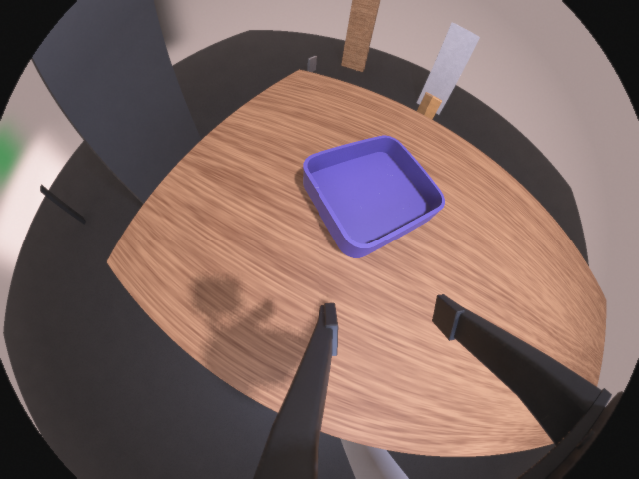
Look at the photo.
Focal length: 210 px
- the tray @ x=370, y=193 distance from lens: 32.9 centimeters
- closer to viewer pixel x=353, y=120 vs pixel x=246, y=180: pixel x=246, y=180
- pixel x=480, y=165–pixel x=492, y=264 distance: 27.0 centimeters
